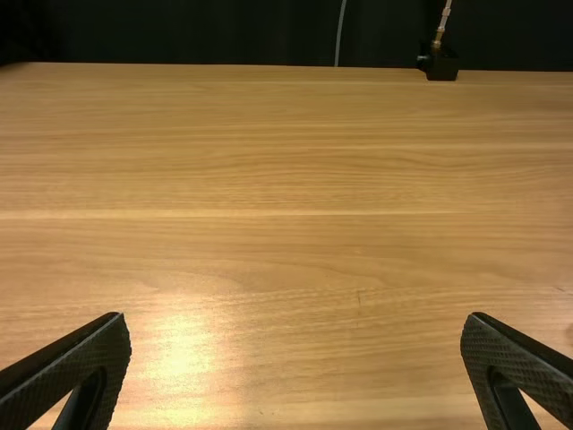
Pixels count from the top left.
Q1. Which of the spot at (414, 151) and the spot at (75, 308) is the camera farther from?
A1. the spot at (414, 151)

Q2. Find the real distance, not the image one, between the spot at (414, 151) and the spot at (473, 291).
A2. 7.3 inches

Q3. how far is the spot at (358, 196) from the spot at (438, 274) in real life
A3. 4.0 inches

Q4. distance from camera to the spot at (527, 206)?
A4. 13.0 inches

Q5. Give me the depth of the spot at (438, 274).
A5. 10.5 inches

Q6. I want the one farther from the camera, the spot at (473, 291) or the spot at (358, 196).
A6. the spot at (358, 196)

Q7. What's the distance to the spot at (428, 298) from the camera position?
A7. 9.8 inches

